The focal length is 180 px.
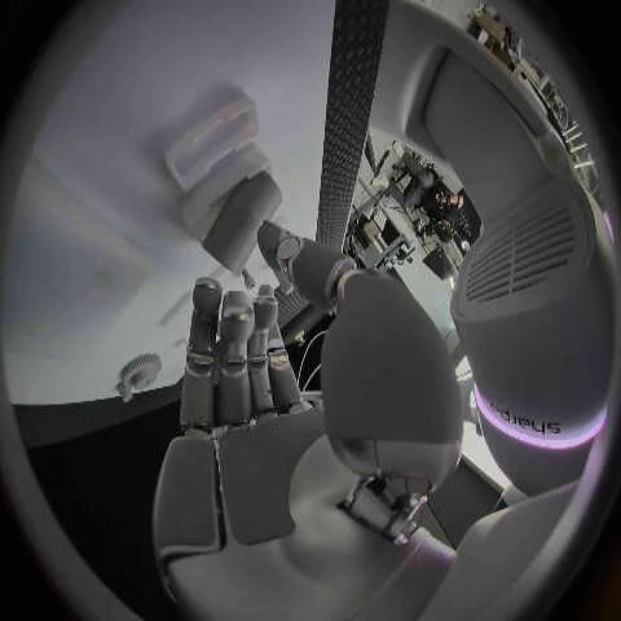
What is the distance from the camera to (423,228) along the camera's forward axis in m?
2.018

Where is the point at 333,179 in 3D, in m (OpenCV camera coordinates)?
(0.034, -0.134, 0.197)

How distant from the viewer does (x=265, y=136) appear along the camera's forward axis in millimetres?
98

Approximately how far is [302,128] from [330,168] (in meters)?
0.077

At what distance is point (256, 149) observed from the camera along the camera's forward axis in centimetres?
9.8

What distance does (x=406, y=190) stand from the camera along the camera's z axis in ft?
5.951

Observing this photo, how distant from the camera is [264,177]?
0.339 feet

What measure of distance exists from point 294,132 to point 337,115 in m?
0.050

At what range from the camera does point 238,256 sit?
0.115 metres

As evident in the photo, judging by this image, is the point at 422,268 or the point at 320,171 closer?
the point at 320,171

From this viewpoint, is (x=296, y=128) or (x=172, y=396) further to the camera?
(x=172, y=396)

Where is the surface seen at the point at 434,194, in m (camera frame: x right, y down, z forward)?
(1.772, -1.283, 1.825)

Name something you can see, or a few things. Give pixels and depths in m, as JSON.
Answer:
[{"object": "upright grey blocks", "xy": [220, 181], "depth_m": 0.097}]

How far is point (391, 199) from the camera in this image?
2.089 meters

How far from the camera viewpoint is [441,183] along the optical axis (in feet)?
5.655

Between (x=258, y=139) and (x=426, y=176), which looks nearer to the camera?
(x=258, y=139)

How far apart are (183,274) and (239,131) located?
114 millimetres

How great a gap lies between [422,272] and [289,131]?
11.538ft
